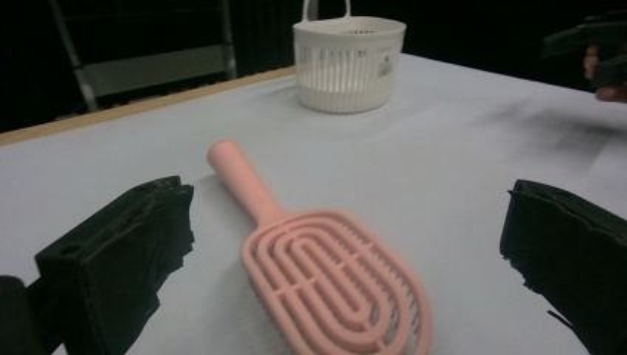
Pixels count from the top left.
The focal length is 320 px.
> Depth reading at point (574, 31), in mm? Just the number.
361
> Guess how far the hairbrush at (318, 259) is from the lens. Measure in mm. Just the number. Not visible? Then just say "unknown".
174
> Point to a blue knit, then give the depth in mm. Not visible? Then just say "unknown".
unknown
